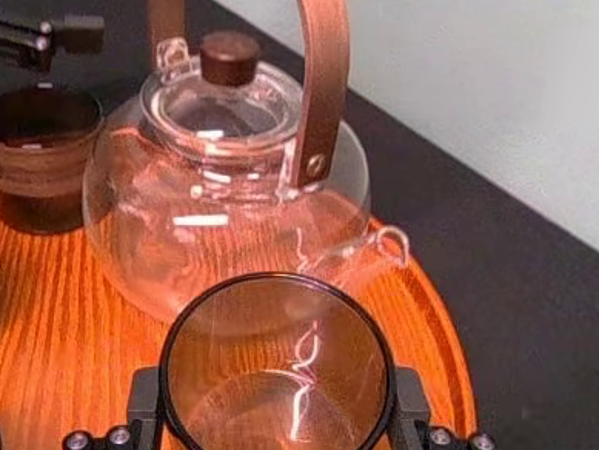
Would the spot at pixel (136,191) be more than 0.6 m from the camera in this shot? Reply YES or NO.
NO
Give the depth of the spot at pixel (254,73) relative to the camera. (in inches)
10 in
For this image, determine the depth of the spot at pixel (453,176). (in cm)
42 cm
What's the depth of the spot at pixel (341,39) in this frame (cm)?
21 cm
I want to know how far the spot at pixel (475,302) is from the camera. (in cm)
33 cm
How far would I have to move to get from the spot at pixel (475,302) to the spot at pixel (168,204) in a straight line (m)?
0.17 m
